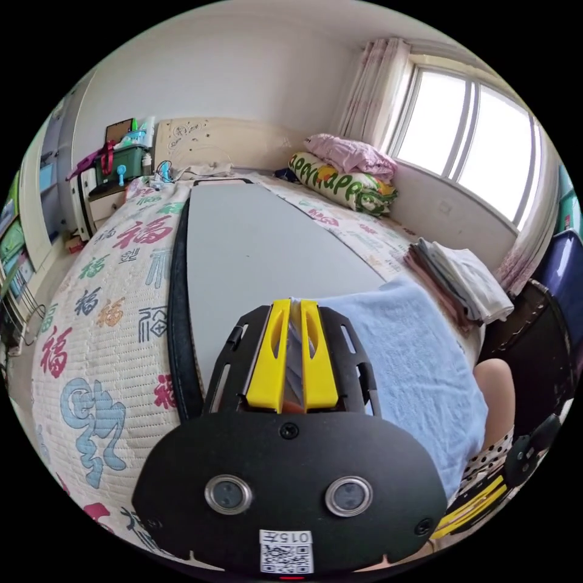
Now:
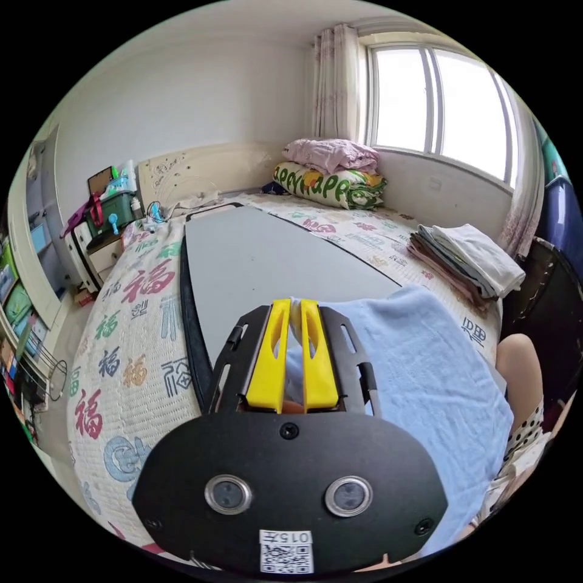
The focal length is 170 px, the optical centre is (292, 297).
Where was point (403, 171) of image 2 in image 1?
[416, 188]
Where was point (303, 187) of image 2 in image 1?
[316, 179]
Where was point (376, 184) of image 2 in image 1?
[387, 193]
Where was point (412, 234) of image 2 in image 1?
[411, 245]
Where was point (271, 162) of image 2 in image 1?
[290, 149]
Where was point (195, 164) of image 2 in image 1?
[214, 134]
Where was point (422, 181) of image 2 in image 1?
[432, 202]
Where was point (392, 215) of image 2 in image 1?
[395, 226]
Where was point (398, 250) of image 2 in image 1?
[394, 257]
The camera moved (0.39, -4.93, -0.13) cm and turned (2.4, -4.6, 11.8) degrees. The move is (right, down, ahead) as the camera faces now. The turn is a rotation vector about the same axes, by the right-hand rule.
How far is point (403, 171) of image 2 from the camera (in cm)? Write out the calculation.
Same point in image 1: (416, 188)
Lens distortion: too large to triangulate
Depth by eye ≈ 120.6 cm
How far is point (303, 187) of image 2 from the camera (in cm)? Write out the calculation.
Same point in image 1: (316, 179)
Lens distortion: too large to triangulate
Depth by eye ≈ 153.2 cm
